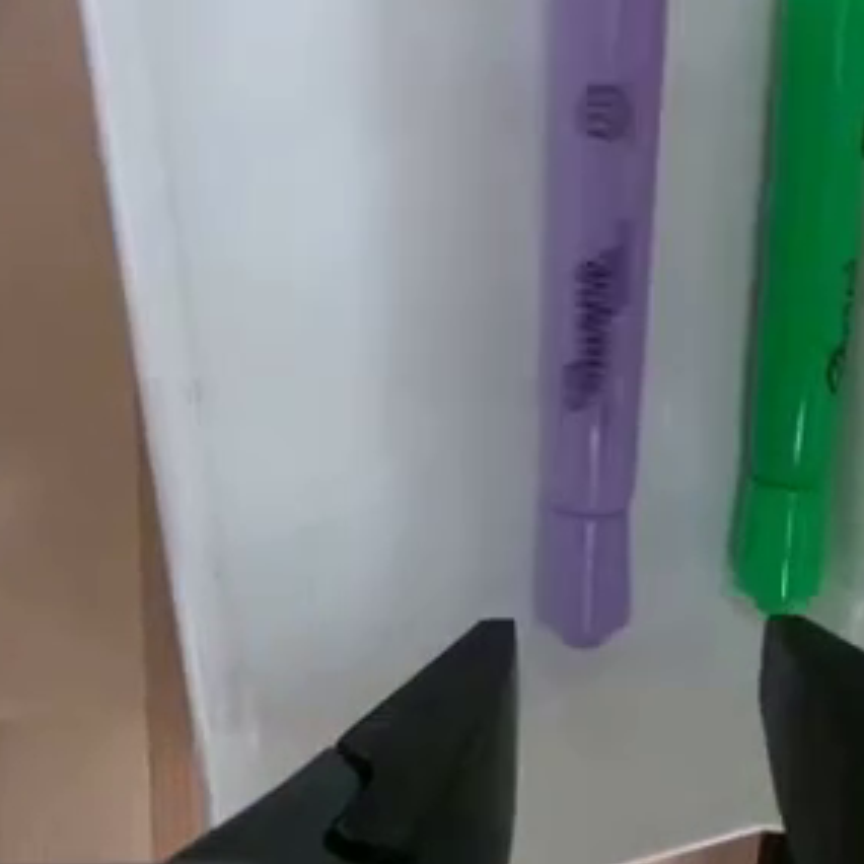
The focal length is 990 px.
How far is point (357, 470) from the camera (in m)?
0.18
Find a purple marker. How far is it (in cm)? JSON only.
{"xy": [588, 275], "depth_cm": 16.7}
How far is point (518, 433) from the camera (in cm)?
18.7
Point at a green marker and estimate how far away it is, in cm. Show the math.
Position in the image: (813, 275)
Edge pixels: (754, 281), (854, 289)
Size in pixels = sqrt((854 - 754)^2 + (289 - 281)^2) = 100 px
Real size ≈ 1.8 cm
Depth = focal length * real size / size in pixels = 990 * 1.8 / 100 = 17.8 cm
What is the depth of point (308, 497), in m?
0.17
